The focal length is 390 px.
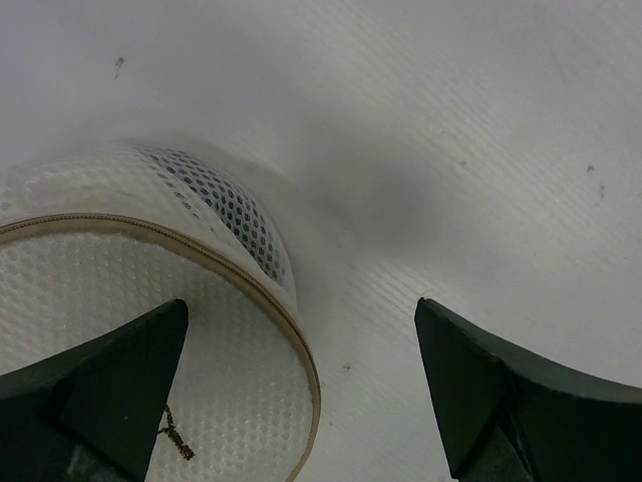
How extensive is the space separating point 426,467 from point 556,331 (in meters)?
0.11

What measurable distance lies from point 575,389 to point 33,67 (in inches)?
9.91

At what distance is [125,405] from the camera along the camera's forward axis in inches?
4.03

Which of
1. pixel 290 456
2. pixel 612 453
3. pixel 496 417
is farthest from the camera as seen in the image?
pixel 290 456

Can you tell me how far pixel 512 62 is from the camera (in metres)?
0.17

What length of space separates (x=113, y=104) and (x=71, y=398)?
6.26 inches

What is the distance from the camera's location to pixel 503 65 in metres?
0.17

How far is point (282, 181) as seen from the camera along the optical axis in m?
0.19

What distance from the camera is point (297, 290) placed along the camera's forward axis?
0.680 feet

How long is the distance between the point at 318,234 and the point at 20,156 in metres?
0.16

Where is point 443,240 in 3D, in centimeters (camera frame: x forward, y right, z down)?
(19.1, 5.7, -0.2)

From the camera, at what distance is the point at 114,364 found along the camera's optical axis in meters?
0.10

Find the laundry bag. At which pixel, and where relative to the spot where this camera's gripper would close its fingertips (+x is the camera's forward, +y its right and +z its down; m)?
(121, 302), offset (-0.007, -0.067, -0.003)

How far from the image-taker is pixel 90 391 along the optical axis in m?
0.09

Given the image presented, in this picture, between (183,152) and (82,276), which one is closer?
(82,276)

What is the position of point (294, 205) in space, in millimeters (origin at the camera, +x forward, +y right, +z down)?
(195, -16, -19)

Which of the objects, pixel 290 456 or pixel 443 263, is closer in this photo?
pixel 290 456

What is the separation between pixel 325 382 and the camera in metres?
0.22
